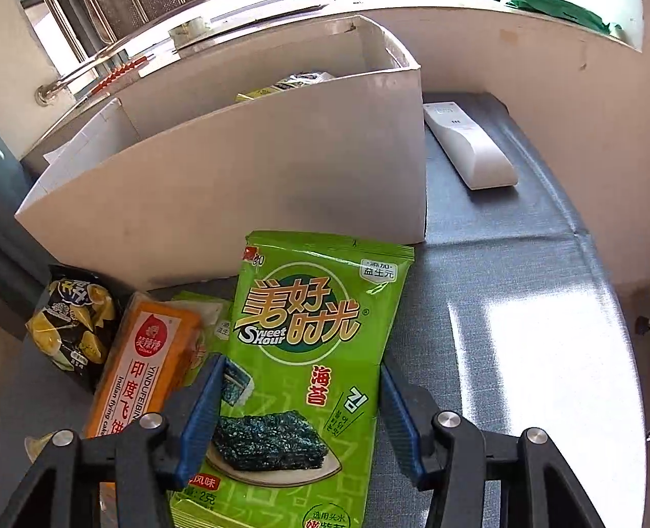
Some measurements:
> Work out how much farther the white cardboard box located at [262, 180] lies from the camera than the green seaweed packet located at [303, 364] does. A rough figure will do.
49 mm
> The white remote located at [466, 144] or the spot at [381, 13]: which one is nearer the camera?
The white remote located at [466, 144]
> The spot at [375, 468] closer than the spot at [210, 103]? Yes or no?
Yes
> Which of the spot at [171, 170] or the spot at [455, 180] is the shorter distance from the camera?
The spot at [171, 170]
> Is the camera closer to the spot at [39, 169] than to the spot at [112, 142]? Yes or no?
No
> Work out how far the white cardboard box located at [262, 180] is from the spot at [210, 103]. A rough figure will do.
213 mm
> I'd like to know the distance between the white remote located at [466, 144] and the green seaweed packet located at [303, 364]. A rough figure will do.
220 mm
